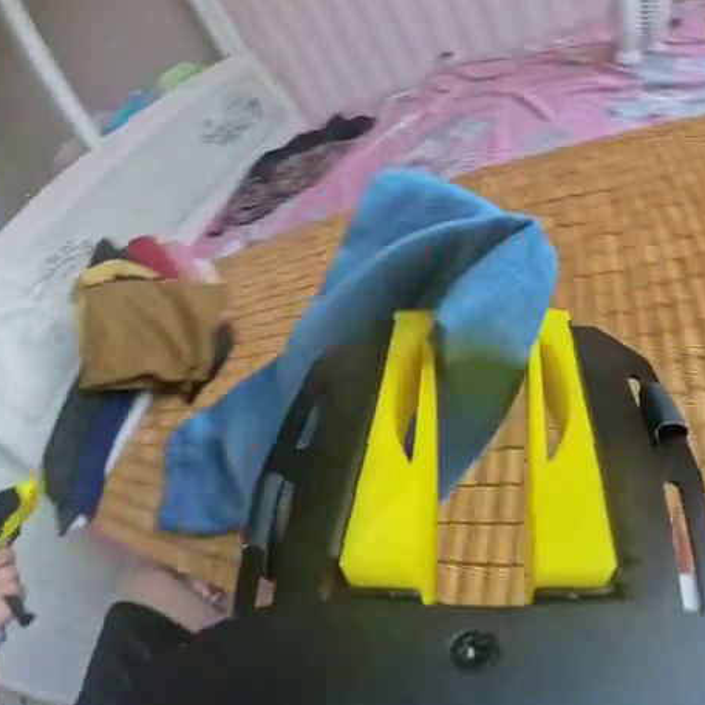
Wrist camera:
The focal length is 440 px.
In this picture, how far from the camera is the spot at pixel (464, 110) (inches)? The depth is 39.1 in.
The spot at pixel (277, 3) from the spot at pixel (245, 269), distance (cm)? About 128.3 cm apart.
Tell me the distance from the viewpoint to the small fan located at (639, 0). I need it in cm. I'd estimate 58.8 cm.
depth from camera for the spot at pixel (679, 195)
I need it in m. 0.414 m, roughly.
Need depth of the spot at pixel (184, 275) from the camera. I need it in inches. About 35.0 in from the camera.
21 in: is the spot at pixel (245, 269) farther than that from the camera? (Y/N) Y.
